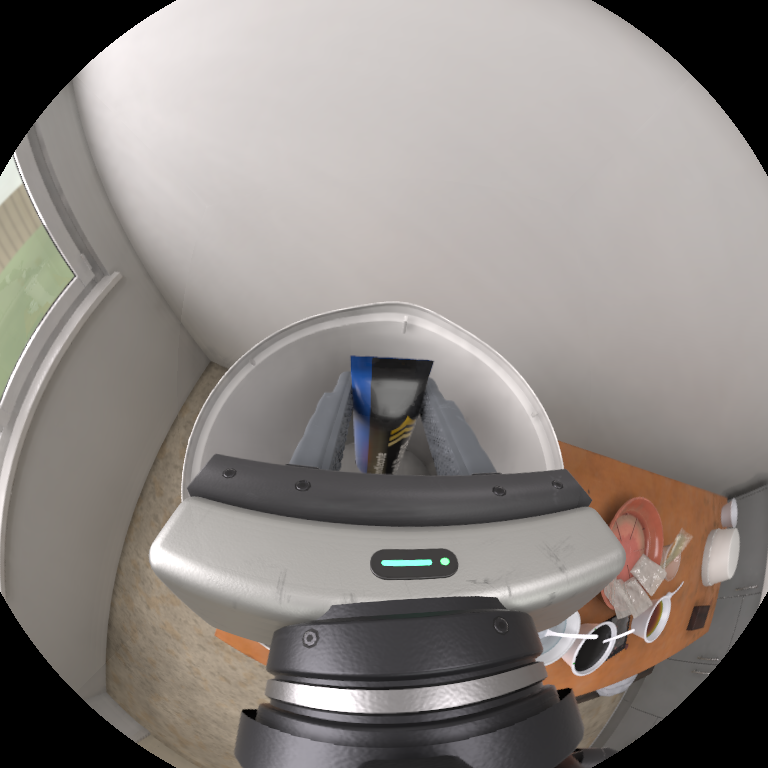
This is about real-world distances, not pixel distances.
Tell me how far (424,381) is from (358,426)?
58 millimetres

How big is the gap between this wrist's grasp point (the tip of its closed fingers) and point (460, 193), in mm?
307

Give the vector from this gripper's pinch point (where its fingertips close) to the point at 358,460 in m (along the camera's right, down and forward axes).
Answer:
(-0.027, 0.072, 0.042)

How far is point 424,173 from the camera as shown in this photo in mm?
286

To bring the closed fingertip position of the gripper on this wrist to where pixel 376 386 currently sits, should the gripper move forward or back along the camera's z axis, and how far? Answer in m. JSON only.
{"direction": "back", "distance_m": 0.037}

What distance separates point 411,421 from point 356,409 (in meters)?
0.038

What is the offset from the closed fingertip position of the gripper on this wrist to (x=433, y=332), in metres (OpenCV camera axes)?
(0.041, -0.048, 0.016)

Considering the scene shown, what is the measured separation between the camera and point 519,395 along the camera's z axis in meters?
0.196

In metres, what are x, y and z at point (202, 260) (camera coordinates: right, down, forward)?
(-0.539, -0.367, 0.591)

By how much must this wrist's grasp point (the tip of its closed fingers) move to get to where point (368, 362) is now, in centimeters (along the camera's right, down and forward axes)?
(-1.2, -1.7, -4.5)

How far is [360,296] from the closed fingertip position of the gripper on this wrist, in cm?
39.6

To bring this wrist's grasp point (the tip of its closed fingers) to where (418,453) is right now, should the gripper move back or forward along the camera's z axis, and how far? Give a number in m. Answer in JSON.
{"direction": "forward", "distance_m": 0.196}

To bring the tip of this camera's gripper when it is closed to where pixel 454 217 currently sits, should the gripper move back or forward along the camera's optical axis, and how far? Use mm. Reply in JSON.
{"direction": "forward", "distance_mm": 124}

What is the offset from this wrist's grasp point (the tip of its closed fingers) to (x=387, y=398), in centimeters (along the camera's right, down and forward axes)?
(0.0, 0.6, -3.8)

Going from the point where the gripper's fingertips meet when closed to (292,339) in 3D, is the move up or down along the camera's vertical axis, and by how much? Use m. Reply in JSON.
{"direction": "up", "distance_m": 0.041}

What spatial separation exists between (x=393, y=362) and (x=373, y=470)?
127 mm

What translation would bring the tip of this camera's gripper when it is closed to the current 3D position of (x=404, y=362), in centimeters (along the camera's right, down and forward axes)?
(1.1, -1.7, -4.5)

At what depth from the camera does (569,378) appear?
1.679 feet

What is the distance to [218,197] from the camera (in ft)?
1.286

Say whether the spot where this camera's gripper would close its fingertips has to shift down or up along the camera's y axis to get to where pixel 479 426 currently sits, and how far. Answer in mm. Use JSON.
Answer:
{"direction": "down", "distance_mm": 40}
